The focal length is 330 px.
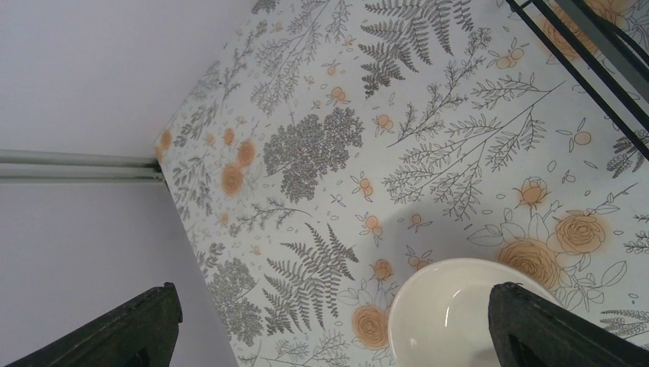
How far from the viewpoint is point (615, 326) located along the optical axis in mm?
215

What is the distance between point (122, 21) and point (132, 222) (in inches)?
10.84

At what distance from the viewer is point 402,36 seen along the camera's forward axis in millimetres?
295

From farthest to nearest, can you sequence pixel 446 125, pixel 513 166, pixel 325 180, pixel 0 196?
pixel 0 196
pixel 325 180
pixel 446 125
pixel 513 166

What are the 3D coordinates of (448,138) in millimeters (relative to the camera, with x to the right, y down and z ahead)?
(102, -36, 273)

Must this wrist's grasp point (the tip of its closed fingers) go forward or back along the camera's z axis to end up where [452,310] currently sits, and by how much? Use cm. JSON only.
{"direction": "forward", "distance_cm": 16.2}

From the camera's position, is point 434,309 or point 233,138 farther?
point 233,138

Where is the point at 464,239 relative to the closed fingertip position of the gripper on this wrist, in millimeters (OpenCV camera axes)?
(110, 12, 171)

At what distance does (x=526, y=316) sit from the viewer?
0.075m

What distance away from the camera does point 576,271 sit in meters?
0.226

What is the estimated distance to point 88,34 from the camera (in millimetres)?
329

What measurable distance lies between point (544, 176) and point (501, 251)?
0.210 feet

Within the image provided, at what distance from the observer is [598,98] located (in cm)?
21.8

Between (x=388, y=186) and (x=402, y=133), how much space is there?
50mm

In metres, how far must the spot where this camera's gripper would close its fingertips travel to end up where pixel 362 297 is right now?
0.237

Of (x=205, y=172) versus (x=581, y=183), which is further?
(x=205, y=172)

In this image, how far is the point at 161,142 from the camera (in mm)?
507

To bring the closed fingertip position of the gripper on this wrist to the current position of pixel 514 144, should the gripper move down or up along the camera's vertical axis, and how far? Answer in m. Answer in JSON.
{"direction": "up", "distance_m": 0.063}

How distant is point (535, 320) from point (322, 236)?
0.275 metres

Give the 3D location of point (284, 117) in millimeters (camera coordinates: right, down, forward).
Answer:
(-46, -73, 371)

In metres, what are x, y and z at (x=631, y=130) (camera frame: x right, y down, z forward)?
(0.196, -0.034, 0.210)

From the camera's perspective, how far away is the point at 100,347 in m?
0.064

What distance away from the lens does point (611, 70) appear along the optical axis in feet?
0.708

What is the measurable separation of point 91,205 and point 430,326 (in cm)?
45.6

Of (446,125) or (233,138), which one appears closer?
(446,125)

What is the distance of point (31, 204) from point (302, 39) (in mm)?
383

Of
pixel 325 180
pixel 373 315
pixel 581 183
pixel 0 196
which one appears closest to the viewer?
pixel 581 183
